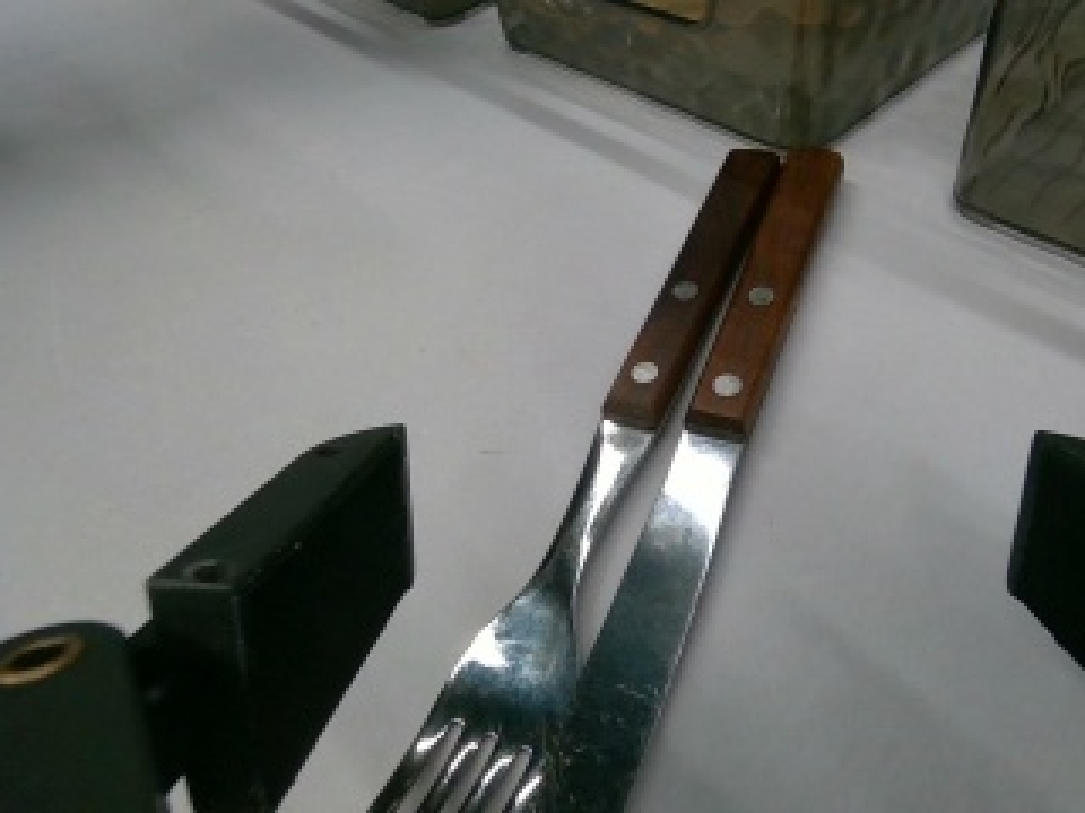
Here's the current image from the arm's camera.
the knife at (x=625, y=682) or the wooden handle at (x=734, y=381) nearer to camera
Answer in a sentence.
Pretty sure it's the knife.
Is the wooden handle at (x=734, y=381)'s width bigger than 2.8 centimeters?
No.
